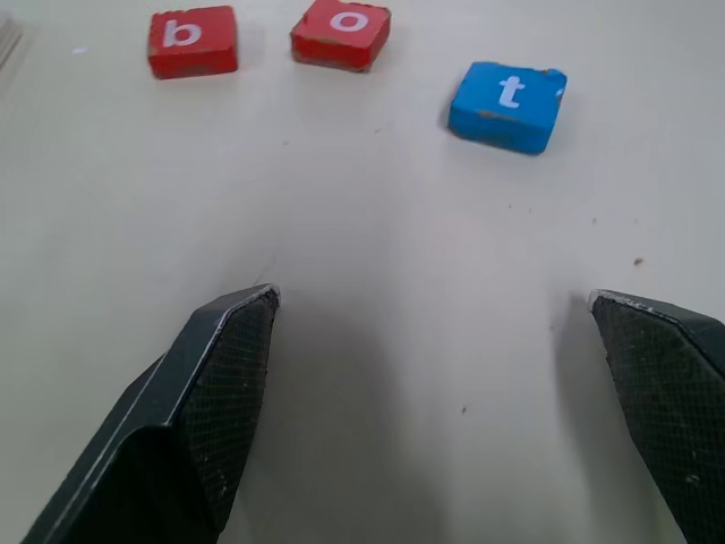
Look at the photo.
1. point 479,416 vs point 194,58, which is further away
Point 194,58, by depth.
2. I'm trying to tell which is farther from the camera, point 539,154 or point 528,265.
Farther: point 539,154
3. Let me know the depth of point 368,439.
9 centimeters, roughly.
